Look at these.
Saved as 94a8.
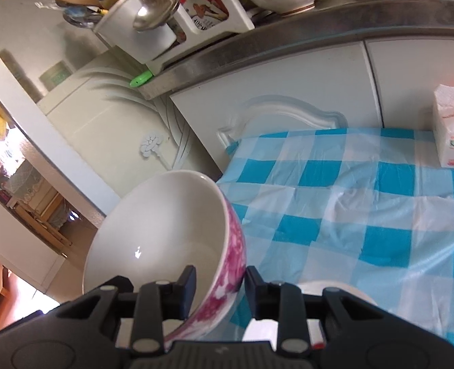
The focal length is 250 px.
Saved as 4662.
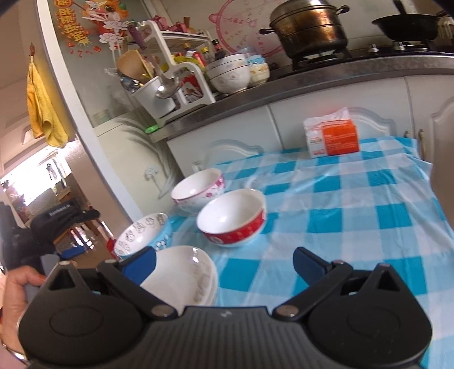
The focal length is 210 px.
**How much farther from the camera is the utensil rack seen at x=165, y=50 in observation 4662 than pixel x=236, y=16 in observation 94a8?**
20.3 centimeters

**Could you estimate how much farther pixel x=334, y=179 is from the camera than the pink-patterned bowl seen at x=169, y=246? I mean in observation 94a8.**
About 13.0 centimeters

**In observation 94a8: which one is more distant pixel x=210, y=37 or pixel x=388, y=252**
Pixel x=210, y=37

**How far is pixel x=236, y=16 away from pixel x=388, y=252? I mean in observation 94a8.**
About 35.3 centimeters

